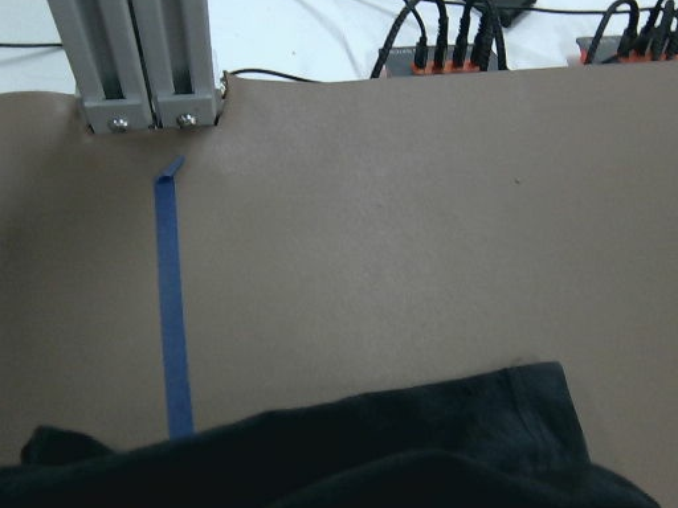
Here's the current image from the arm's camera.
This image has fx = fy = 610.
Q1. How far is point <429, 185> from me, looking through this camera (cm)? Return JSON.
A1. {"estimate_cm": 32.3}

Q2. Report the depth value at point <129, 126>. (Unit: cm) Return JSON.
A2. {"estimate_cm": 30.5}

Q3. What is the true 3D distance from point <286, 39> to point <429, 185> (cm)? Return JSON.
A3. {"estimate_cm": 24.8}

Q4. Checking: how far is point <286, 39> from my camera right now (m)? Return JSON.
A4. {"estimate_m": 0.506}

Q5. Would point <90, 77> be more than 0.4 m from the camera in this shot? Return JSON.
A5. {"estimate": false}

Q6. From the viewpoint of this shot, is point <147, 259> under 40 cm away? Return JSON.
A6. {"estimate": true}

